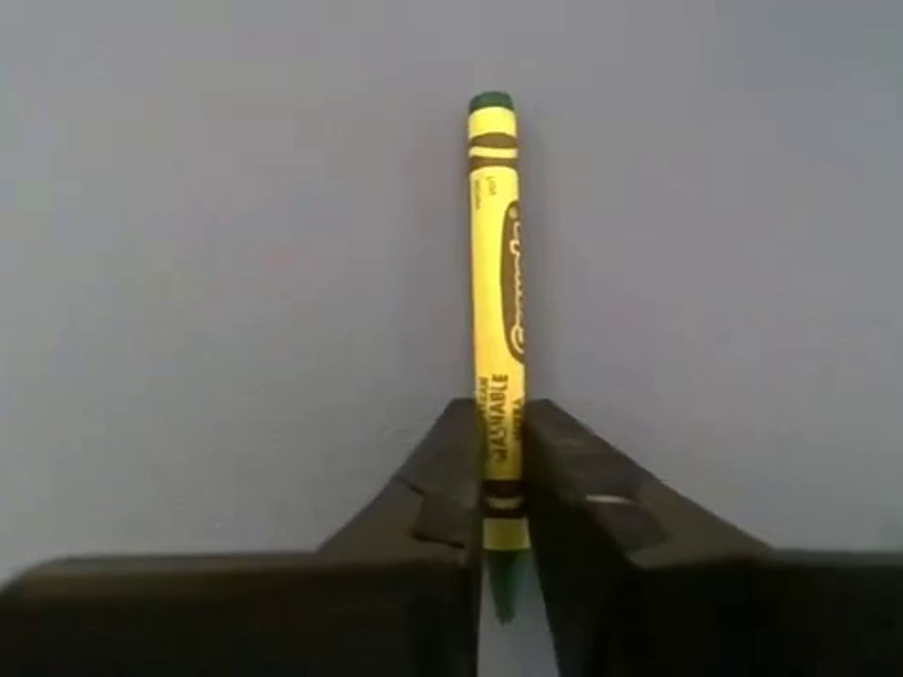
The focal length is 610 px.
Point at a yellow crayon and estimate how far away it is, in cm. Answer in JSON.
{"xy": [491, 111], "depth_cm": 10.1}
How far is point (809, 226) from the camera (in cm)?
10.1
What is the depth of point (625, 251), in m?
0.10
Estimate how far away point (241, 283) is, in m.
0.11
